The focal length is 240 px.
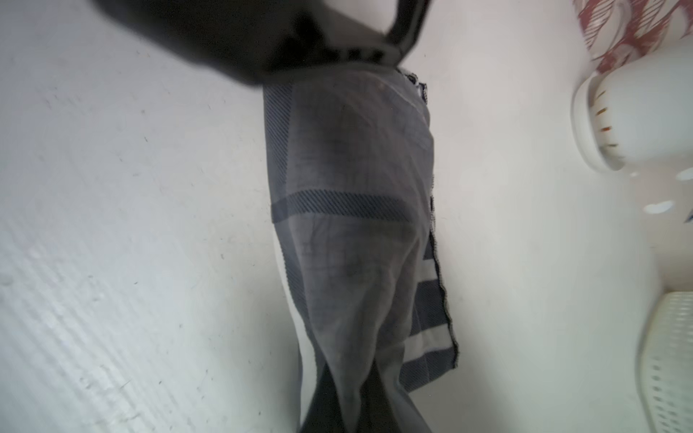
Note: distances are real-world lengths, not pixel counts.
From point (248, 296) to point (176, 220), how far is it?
49 millimetres

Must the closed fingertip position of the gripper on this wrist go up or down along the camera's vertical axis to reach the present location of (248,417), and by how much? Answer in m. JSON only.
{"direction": "down", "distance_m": 0.045}

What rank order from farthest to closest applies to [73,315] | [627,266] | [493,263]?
[627,266] → [493,263] → [73,315]

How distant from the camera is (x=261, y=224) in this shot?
5.19 inches

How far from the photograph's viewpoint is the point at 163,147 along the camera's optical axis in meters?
0.115

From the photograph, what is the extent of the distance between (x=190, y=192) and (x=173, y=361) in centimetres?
7.3

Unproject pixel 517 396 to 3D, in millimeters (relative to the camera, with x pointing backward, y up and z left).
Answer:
(-222, -154, -158)

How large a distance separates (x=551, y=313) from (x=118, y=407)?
13.86 inches

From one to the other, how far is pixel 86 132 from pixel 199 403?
0.123 m

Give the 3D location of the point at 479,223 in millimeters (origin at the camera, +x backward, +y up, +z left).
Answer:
(-214, -7, -119)

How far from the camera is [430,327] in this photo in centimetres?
17.2

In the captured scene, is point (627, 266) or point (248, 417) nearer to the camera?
point (248, 417)

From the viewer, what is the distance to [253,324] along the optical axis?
0.416ft

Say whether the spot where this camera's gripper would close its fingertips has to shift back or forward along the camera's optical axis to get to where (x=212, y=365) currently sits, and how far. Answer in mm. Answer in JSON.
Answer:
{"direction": "forward", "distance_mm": 22}

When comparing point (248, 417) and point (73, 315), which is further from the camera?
point (248, 417)

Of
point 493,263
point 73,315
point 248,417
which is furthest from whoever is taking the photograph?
point 493,263

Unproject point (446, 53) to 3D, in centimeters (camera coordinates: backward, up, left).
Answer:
(-21.1, 13.2, -8.9)

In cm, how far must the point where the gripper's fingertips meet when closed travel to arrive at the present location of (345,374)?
2.4

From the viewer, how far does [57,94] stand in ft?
0.327

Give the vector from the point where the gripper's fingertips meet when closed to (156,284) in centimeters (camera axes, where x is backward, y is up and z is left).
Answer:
(-1.5, 2.2, 8.6)

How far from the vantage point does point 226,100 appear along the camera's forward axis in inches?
5.04

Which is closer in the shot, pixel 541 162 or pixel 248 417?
pixel 248 417

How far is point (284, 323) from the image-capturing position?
0.438ft

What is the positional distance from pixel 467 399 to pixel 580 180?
0.295 meters

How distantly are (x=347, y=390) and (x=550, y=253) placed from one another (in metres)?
0.298

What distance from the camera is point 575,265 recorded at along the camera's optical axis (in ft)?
0.948

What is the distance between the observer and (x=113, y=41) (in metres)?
0.109
